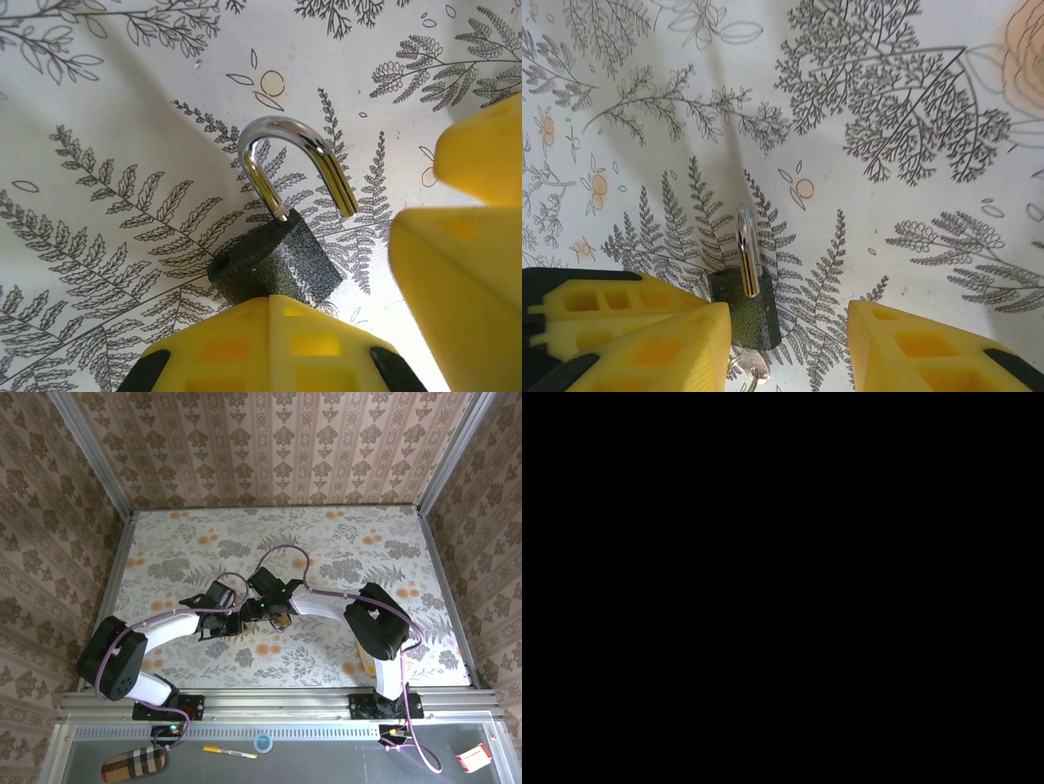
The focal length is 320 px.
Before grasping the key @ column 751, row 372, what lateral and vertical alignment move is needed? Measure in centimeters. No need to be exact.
2cm left / 6cm down

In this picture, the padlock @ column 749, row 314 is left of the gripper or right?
left

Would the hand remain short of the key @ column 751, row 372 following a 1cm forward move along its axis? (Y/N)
Y

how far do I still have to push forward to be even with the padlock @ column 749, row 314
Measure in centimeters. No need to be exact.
approx. 3cm

